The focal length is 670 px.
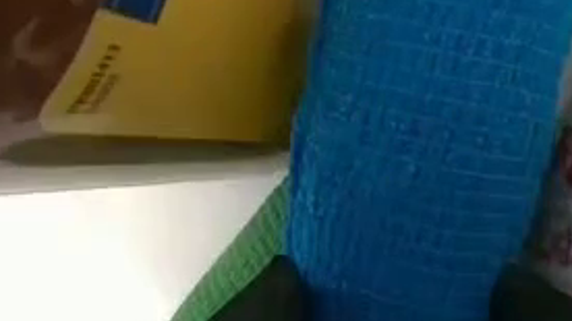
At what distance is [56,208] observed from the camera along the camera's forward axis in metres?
0.190

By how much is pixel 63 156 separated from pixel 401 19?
0.048m

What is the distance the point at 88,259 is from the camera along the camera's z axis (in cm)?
18.6

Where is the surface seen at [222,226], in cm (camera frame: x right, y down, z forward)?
(-1.5, 1.6, 16.7)

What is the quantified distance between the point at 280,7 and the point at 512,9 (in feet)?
0.127

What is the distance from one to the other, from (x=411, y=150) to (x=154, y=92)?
0.035m

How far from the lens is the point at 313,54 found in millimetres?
96

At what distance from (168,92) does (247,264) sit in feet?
0.119

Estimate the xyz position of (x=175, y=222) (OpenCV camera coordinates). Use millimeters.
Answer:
(-28, 16, 174)

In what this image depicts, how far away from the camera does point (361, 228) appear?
90mm

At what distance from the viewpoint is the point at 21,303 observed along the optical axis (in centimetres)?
19.6

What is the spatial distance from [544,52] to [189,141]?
5.4 cm

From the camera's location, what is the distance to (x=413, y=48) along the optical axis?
86 millimetres

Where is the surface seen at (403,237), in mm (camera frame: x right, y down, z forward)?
(16, 10, 88)

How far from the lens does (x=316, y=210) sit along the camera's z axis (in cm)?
9.3

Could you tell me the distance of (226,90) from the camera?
0.340 feet

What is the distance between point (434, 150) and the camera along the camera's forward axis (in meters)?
0.086
